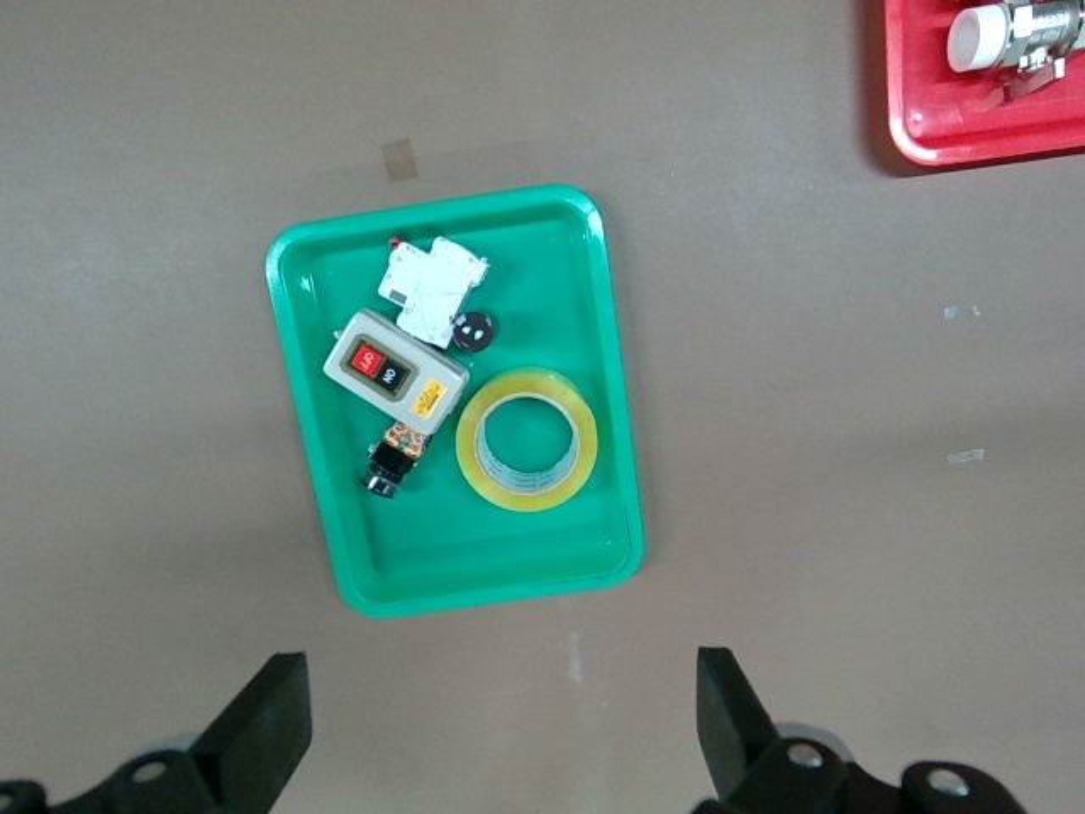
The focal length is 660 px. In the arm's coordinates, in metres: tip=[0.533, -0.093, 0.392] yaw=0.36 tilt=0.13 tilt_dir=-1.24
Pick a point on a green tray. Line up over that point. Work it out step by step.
Green tray: pixel (617, 390)
Going straight down, the gripper lands at: (535, 396)
Gap right in the image ≈ 0.065 m
Gap up in the image ≈ -0.001 m
Image right, in the arm's axes = (cos(yaw), sin(yaw)) = (cos(0.36), sin(0.36)) = (0.936, 0.352)
Image up, in the arm's axes = (-sin(yaw), cos(yaw)) = (-0.352, 0.936)
Move = gap right × image right + gap up × image up = 0.065 × (0.936, 0.352) + (-0.001) × (-0.352, 0.936) = (0.061, 0.022) m
Goal = tip + move = (0.533, -0.093) + (0.061, 0.022) = (0.594, -0.071) m
Distance to move = √(0.061² + 0.022²) = 0.065 m
Lined up already (within 0.02 m)? 0.065 ≥ 0.02, so no
